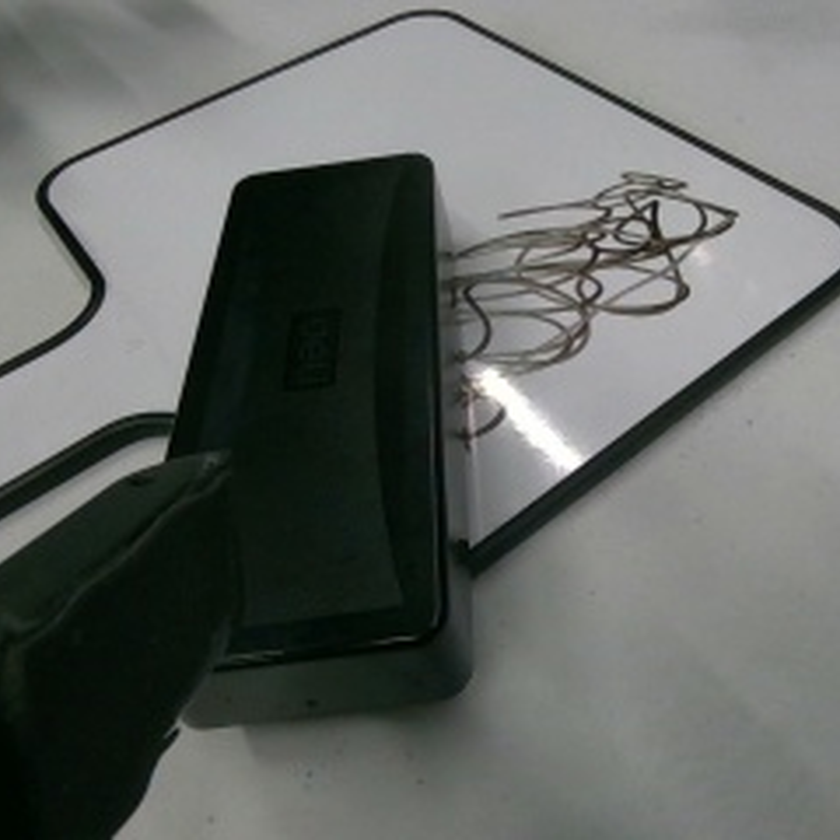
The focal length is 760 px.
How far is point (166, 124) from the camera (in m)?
0.260
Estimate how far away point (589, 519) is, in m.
0.155
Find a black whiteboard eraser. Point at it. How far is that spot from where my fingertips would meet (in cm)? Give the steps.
Where the fingertips would meet: at (583, 464), depth ~ 11.2 cm
Black whiteboard eraser: at (320, 390), depth ~ 13.9 cm
Ahead = object depth - fingertip depth = 13.9 - 11.2 = 2.7 cm
Right of the fingertips ~ -4.6 cm
Down from the fingertips ~ -1.2 cm
Distance = sqrt(ahead**2 + right**2 + down**2) = sqrt(2.7**2 + (-4.6)**2 + (-1.2)**2) = 5.5 cm
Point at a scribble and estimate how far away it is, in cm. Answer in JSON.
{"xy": [544, 278], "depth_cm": 19.6}
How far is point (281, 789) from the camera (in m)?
0.128
